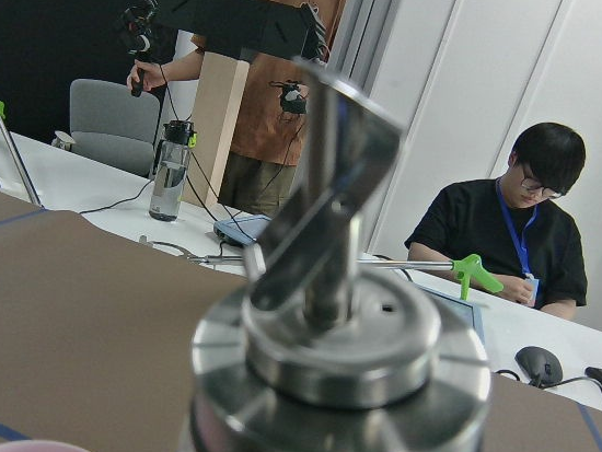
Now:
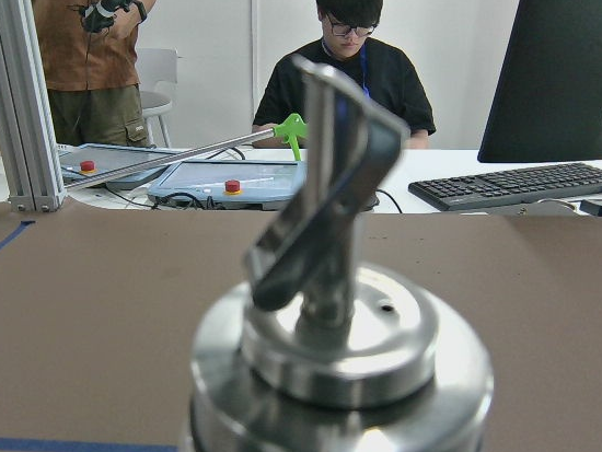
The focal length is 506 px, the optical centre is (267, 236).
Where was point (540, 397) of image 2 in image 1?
out of view
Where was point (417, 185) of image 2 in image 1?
[597, 372]
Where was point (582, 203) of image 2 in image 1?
out of view
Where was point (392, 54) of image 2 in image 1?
[563, 219]
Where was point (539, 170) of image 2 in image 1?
out of view
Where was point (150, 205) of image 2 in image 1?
hidden
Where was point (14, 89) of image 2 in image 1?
hidden
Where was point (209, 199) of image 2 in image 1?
hidden
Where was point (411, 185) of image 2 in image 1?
[588, 369]
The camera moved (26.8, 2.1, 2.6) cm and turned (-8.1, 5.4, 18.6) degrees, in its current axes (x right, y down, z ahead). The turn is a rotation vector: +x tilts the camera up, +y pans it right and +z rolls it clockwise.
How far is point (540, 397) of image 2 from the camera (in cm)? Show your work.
Match in image 1: out of view, so can't triangulate
Depth ≈ 35.9 cm
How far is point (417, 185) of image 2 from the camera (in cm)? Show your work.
Match in image 1: (597, 372)
Lens distortion: small
With the camera's turn undone = (597, 372) rotated by (8.1, -5.4, -18.6) degrees = (543, 197)
Parallax in x = 543 - 417 = 126 px
Pixels from centre = 543 - 267 = 276 px
Depth = (focal length × move right - pixels from centre × move ahead) / parallax = (506 × 26.8 - 276 × 2.6) / 126 = (13560.8 - 717.6) / 126 = 12843.2 / 126 = 101.9 cm
